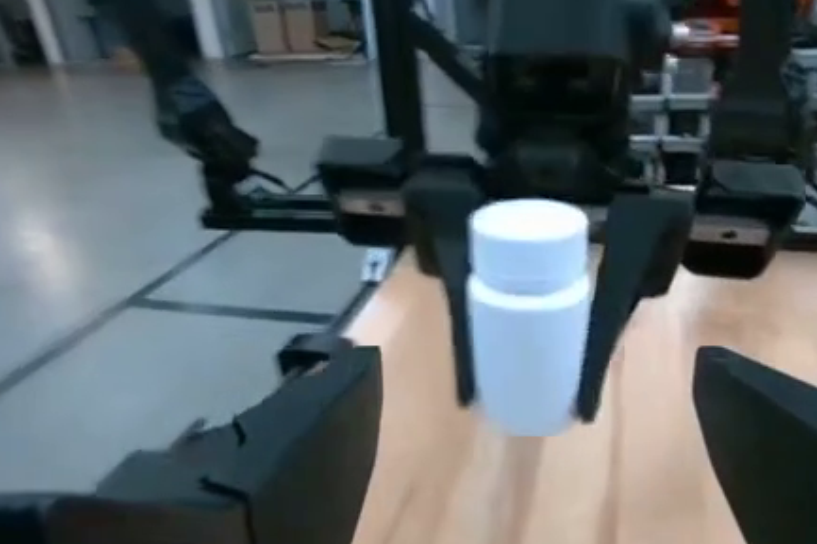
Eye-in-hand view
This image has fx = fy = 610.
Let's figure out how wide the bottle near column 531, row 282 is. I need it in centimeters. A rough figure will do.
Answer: ~4 centimeters
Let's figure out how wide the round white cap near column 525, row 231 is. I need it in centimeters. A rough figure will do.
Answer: ~3 centimeters
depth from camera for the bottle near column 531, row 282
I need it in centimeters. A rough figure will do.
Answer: ~18 centimeters
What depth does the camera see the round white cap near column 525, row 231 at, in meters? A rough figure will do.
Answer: ~0.18 meters
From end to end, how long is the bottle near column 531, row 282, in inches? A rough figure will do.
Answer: ~3 inches
